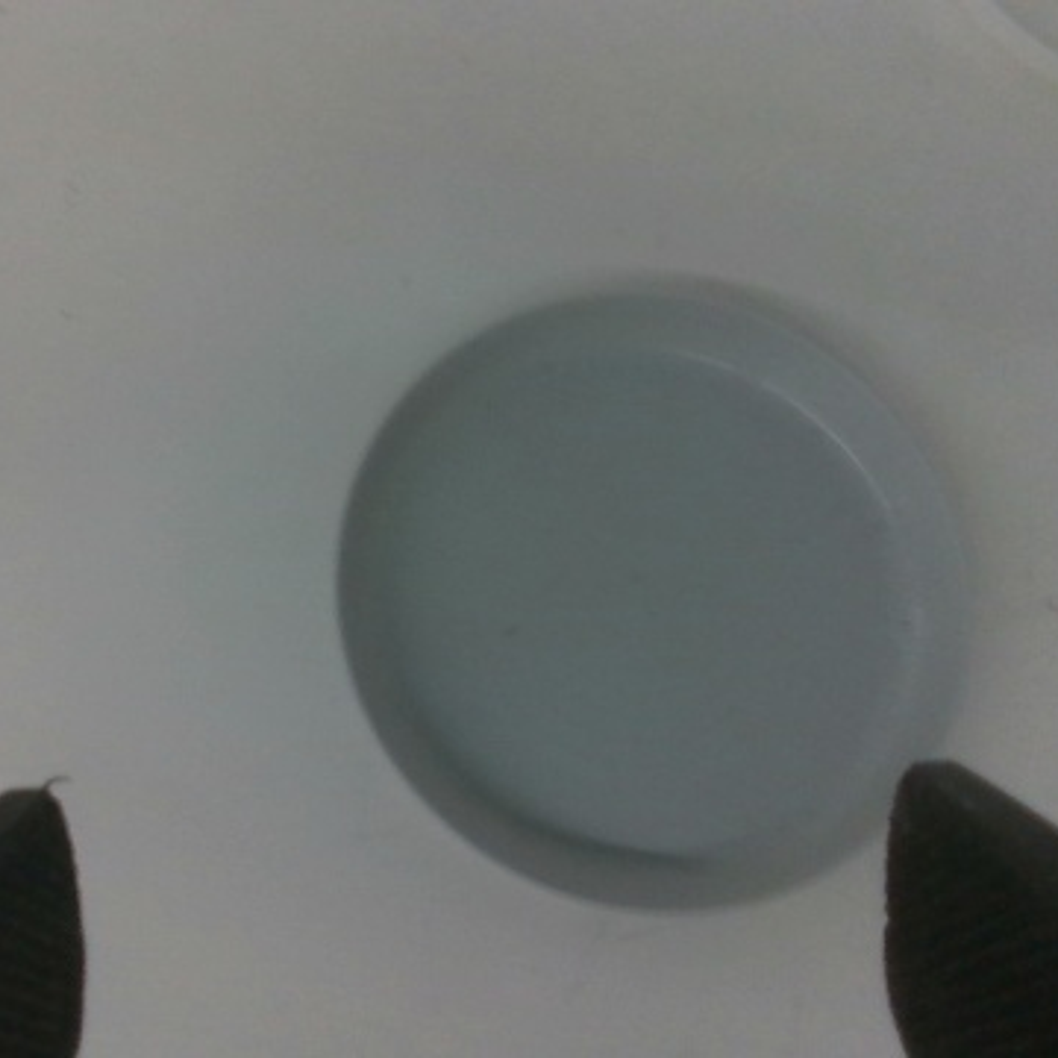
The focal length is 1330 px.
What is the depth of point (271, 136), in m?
0.431
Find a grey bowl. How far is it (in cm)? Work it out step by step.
Pixel: (653, 592)
Endpoints: (339, 599), (962, 599)
Span in the image = 962 − 339 = 623 px
Actual span ≈ 18.6 cm
Distance = focal length × actual span ÷ span in the image = 1330 × 18.6 ÷ 623 = 39.7 cm
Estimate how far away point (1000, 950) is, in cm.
9.7
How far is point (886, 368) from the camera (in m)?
0.425
